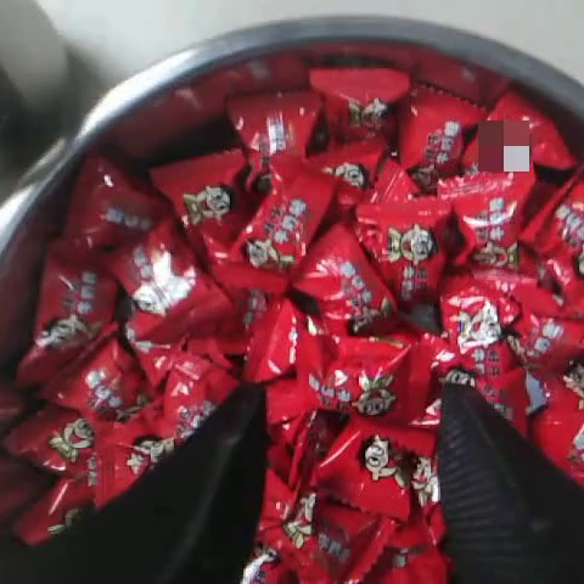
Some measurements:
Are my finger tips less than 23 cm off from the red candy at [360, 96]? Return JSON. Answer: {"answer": true}
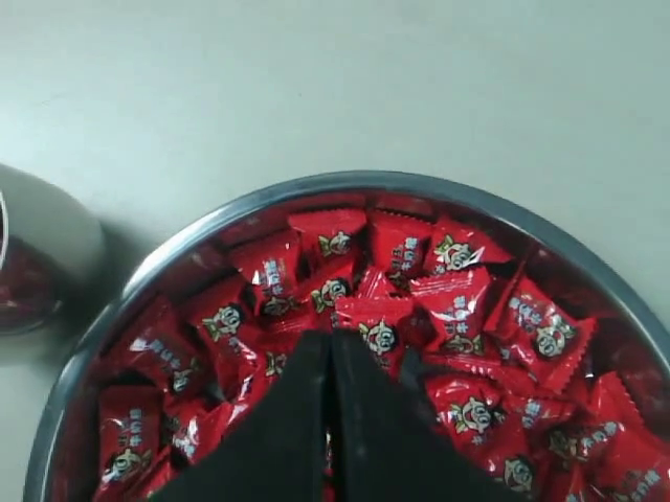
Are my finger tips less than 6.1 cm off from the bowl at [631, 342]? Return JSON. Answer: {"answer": false}
